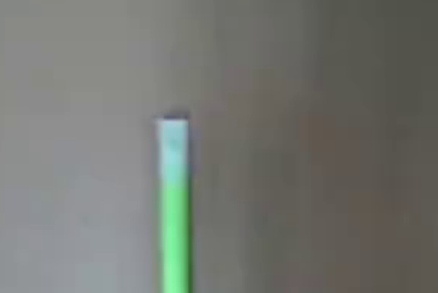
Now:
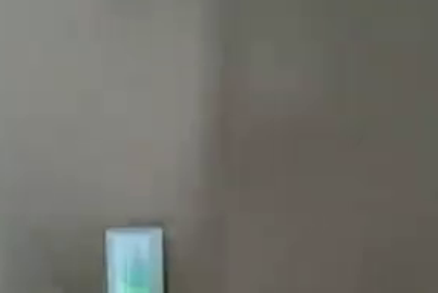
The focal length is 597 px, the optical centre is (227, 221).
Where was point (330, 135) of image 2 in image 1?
[276, 84]
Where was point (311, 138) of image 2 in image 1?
[267, 85]
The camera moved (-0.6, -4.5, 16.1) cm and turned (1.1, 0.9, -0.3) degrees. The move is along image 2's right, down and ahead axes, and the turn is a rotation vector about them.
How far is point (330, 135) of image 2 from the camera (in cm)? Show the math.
In image 1: (276, 84)
Lens distortion: small
With the camera's turn undone = (276, 84) rotated by (-1.1, -0.9, 0.3) degrees = (267, 96)
Shift in x = 267 - 330 = -63 px
Pixels from centre = 267 - 227 = 40 px
Depth = (focal length × move right - pixels from centre × move ahead) / shift = (597 × (-0.6) - 40 × 16.1) / (-63) = (-358.2 - 644) / (-63) = -1002.2 / (-63) = 15.9 cm
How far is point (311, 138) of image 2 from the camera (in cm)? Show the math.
In image 1: (267, 85)
Lens distortion: small
With the camera's turn undone = (267, 85) rotated by (-1.1, -0.9, 0.3) degrees = (258, 97)
Shift in x = 258 - 311 = -53 px
Pixels from centre = 258 - 227 = 31 px
Depth = (focal length × move right - pixels from centre × move ahead) / shift = (597 × (-0.6) - 31 × 16.1) / (-53) = (-358.2 - 499.1) / (-53) = -857.3 / (-53) = 16.2 cm
